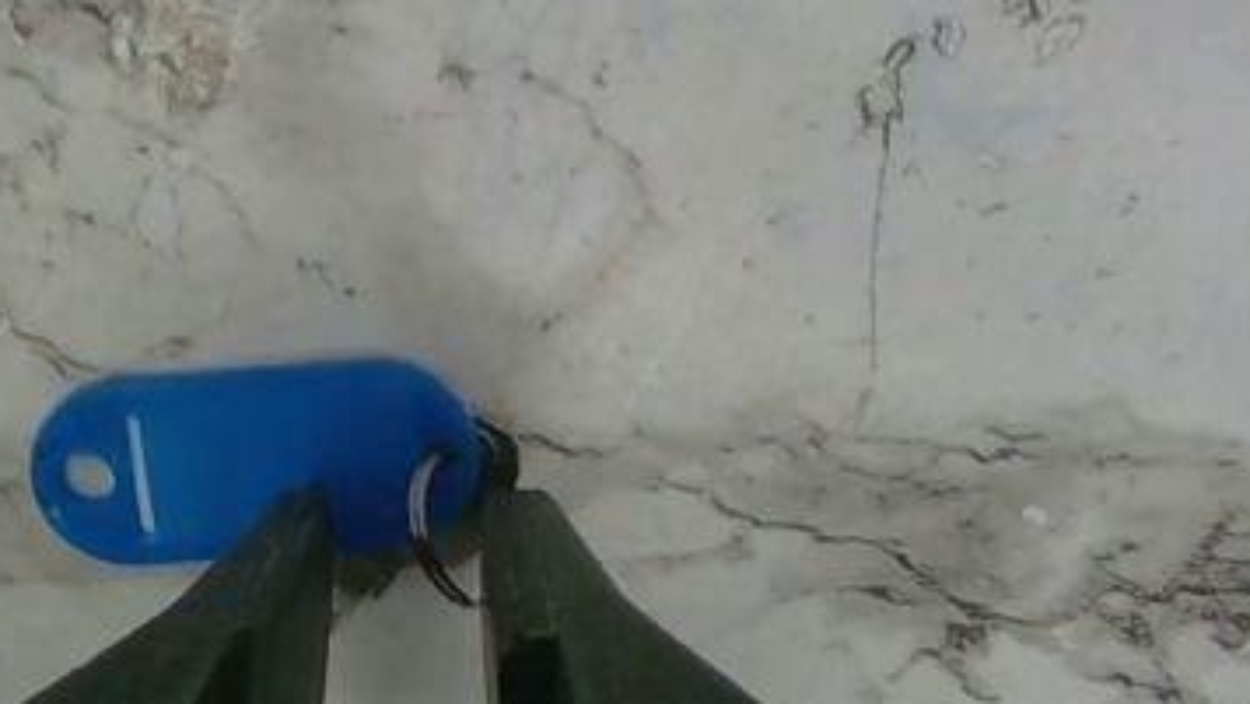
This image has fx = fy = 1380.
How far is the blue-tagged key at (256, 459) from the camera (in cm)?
15.0
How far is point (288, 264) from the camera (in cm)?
14.6
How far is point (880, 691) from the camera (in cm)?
17.5
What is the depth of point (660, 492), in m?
0.16
